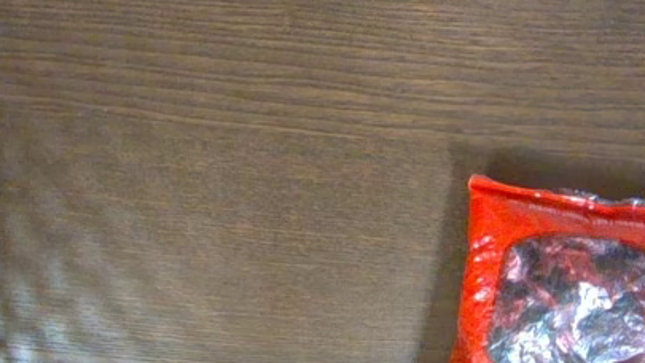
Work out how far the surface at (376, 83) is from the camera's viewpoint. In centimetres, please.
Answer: About 27.1 centimetres.
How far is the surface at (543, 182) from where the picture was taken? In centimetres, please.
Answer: About 26.9 centimetres.
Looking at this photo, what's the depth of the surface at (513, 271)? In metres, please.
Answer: About 0.247 metres.
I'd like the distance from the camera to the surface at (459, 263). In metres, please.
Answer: About 0.278 metres.
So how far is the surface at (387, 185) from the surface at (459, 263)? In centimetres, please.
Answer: About 5.8 centimetres.
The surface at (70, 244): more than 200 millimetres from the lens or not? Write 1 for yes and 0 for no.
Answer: 1
